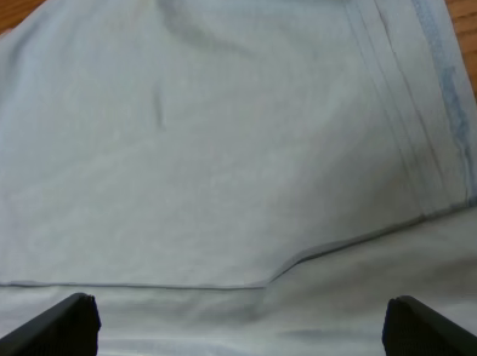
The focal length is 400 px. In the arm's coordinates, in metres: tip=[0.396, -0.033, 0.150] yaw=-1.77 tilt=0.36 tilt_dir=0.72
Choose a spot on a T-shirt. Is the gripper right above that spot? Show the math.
T-shirt: pixel (213, 122)
Spot straight below the gripper: (316, 177)
Offset right in the image ~ -0.069 m
Offset up in the image ~ 0.031 m
Image right, in the arm's axes = (cos(yaw), sin(yaw)) = (cos(-1.77), sin(-1.77)) = (-0.198, -0.980)
Image up, in the arm's axes = (-sin(yaw), cos(yaw)) = (0.980, -0.198)
Move = offset right * image right + offset up * image up = -0.069 * (-0.198, -0.980) + 0.031 * (0.980, -0.198) = (0.044, 0.061) m
Target = tip + move = (0.396, -0.033) + (0.044, 0.061) = (0.440, 0.028) m
Distance to move = sqrt(0.044**2 + 0.061**2) = 0.075 m
Lined up (within 0.02 m)? 0.075 >= 0.02, so no
